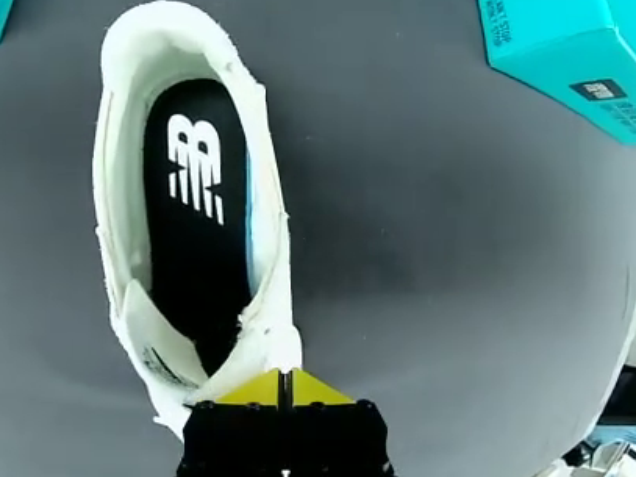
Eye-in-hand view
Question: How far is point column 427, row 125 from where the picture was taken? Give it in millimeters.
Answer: Approx. 235 mm.

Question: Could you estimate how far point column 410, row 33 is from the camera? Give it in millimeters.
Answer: Approx. 220 mm.

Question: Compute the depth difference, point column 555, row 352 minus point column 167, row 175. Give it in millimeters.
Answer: Approx. 188 mm.

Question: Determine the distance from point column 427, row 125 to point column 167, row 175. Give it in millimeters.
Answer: Approx. 189 mm.

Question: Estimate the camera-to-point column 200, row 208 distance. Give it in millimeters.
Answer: Approx. 164 mm.

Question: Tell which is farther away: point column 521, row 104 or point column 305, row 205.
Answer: Point column 521, row 104.

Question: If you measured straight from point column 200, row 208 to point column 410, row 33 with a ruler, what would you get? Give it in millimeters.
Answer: Approx. 210 mm.

